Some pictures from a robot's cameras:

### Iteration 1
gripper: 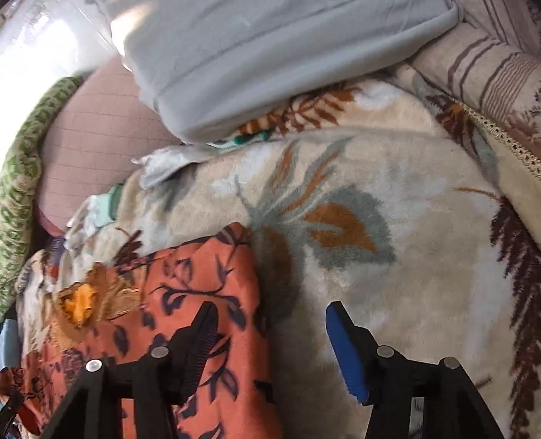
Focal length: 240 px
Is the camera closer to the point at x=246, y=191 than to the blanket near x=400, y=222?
no

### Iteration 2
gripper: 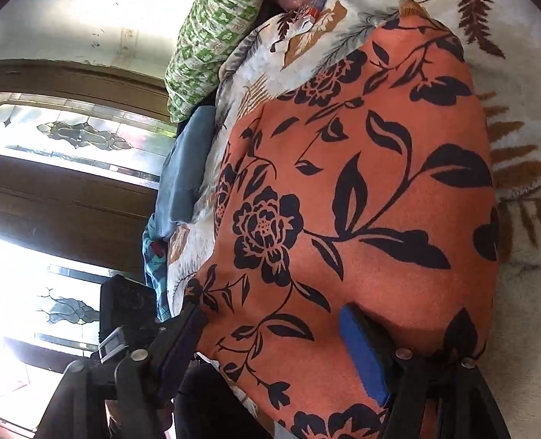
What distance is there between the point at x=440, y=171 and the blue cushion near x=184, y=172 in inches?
20.3
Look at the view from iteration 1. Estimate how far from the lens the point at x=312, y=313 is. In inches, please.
5.5
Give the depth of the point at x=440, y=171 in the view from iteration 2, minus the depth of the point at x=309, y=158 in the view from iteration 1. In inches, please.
-4.2
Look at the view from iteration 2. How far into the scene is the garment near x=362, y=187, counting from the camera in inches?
4.7
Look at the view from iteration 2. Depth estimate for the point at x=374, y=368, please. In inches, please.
2.8
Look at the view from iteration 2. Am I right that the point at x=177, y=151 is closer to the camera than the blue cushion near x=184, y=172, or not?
no
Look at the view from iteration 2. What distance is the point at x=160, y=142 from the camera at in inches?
41.9
